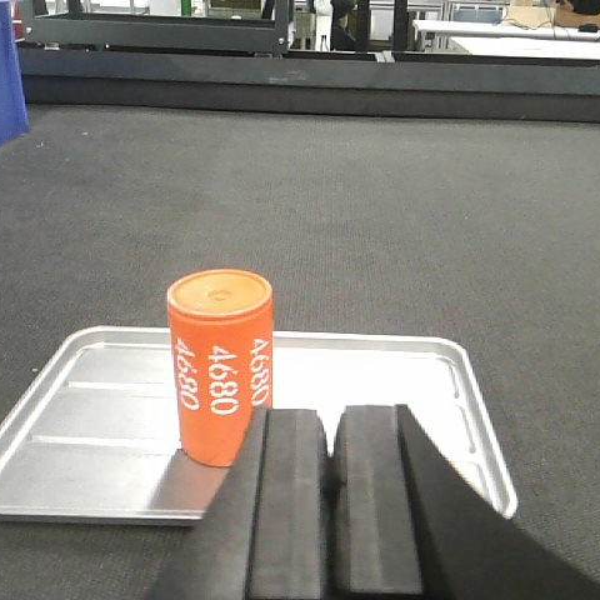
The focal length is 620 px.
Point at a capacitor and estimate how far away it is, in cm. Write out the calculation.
Position in the image: (220, 365)
Edge pixels: (175, 372), (272, 365)
Size in the image = sqrt((272 - 175)**2 + (372 - 365)**2) = 97 px
Actual size ~ 4.4 cm
Distance from the camera = focal length * actual size / size in the image = 620 * 4.4 / 97 = 28.1 cm
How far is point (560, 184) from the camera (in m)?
0.695
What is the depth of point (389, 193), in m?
0.661
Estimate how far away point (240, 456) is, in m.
0.099
